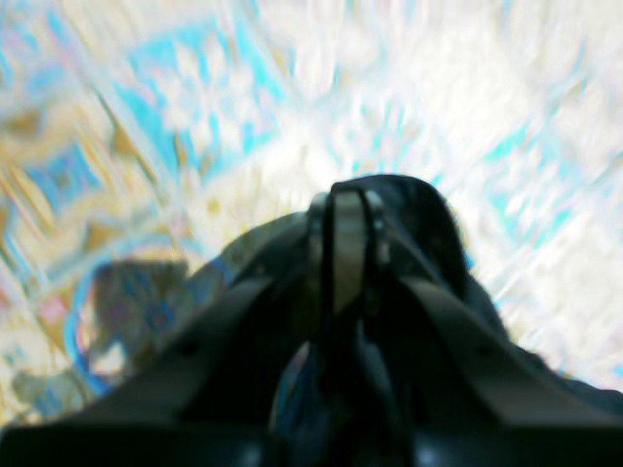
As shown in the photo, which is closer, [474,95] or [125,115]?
[125,115]

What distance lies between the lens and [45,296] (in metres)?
0.20

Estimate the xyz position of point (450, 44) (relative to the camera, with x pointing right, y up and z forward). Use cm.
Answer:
(10.6, 14.4, 26.0)

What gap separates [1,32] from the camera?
20.5 cm

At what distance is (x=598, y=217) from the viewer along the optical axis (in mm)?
270

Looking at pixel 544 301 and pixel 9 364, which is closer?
pixel 9 364

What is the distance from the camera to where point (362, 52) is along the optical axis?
24.5cm

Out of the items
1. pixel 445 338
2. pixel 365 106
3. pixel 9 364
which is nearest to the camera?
pixel 445 338

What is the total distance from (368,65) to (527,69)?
13.9 cm

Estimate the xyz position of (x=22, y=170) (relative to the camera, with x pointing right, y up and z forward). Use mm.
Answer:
(-152, 33, 201)

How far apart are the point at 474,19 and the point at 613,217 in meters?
0.20

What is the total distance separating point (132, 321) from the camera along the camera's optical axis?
20.1 cm

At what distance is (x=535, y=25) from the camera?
0.28 metres

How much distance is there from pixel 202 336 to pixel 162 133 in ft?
0.59

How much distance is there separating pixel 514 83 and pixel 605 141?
3.95 inches

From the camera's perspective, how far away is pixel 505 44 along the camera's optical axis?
0.886 ft

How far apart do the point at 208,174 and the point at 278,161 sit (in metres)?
0.04

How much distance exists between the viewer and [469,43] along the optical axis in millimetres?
263

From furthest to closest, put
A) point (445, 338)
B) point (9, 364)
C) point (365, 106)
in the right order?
point (365, 106) > point (9, 364) > point (445, 338)

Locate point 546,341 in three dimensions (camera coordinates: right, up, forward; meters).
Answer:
(0.176, -0.081, 0.246)

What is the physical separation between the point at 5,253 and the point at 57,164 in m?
0.05

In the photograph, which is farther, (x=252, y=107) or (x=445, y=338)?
(x=252, y=107)

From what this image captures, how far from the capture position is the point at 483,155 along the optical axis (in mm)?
255
